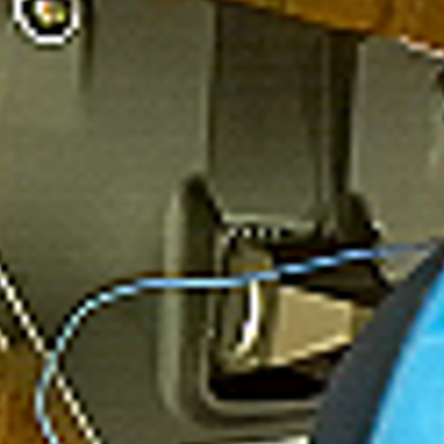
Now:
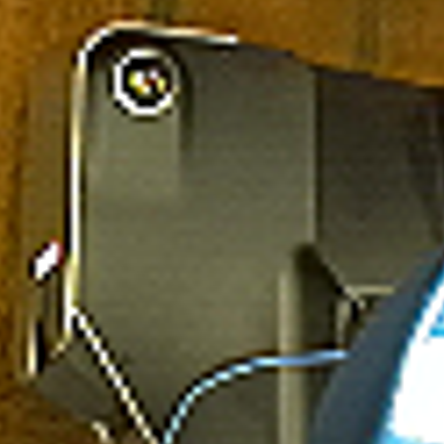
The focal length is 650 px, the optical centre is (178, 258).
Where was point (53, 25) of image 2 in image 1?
out of view
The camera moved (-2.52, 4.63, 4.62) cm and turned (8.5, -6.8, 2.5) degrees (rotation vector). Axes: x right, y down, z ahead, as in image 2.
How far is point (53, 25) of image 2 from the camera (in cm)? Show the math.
Same point in image 1: out of view, so can't triangulate
Depth ≈ 78.4 cm
